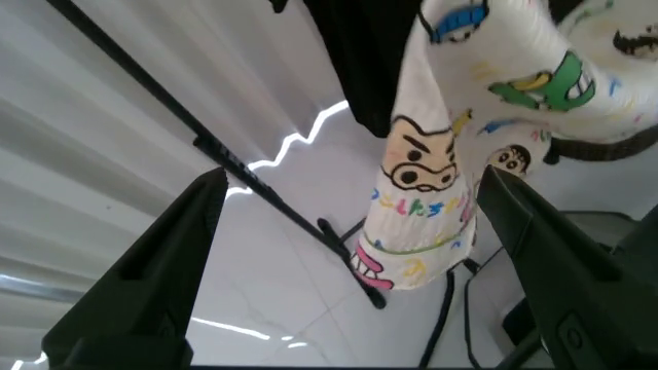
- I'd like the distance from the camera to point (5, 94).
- Maybe 806 mm.
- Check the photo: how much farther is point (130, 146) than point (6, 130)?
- It's 189 mm farther away.
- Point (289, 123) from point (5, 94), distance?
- It's about 822 mm.
